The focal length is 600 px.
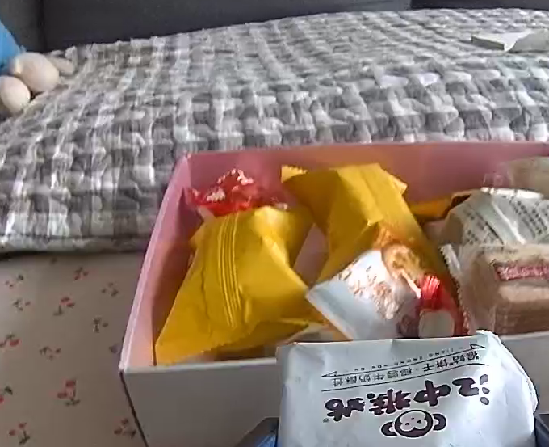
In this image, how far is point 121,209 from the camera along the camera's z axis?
392mm

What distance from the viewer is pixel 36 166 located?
42.1 cm

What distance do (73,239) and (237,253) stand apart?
0.167 meters

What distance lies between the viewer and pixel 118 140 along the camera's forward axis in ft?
1.403

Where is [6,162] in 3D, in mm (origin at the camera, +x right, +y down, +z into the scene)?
(-209, -50, 434)

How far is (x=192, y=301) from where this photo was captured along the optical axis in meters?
0.250

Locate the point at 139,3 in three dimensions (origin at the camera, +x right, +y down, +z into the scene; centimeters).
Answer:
(-20.4, -31.2, 81.3)

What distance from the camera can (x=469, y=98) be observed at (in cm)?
42.4

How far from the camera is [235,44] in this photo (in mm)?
715

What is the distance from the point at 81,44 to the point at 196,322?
0.703 meters

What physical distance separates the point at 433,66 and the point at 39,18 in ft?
2.101

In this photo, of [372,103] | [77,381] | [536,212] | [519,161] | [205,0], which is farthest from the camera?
[205,0]

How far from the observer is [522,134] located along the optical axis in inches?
15.95

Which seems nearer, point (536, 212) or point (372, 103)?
point (536, 212)

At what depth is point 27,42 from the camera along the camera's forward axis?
2.727 feet

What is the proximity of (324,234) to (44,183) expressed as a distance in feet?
0.698

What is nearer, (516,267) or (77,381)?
(516,267)

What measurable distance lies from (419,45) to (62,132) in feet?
1.110

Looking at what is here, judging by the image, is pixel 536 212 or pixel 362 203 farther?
pixel 362 203

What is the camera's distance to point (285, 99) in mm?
446

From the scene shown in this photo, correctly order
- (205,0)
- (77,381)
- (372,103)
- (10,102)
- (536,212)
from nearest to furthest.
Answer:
(536,212), (77,381), (372,103), (10,102), (205,0)

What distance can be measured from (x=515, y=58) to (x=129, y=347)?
16.01 inches

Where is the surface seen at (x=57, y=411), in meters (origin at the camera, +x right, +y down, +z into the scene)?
(-0.106, 0.084, 0.264)
